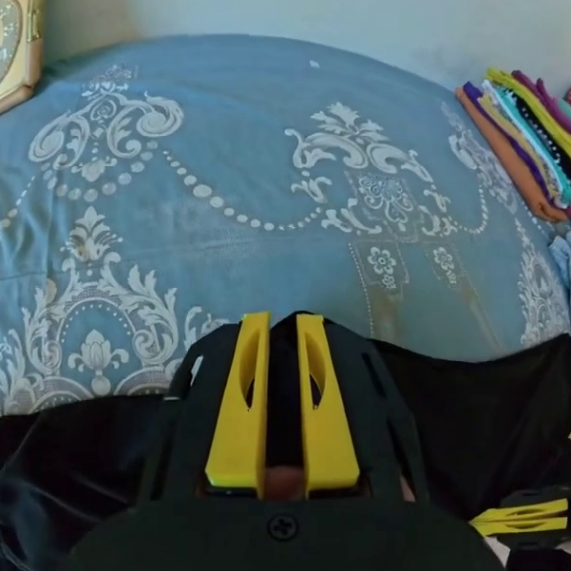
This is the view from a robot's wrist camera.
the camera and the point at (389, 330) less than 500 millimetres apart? yes
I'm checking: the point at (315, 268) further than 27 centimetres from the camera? yes
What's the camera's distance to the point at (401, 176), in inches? ~20.6 inches
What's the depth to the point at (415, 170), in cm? ~54.6 centimetres
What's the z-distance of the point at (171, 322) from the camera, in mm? ~320 millimetres
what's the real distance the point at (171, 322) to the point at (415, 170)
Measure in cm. ~58.4 centimetres
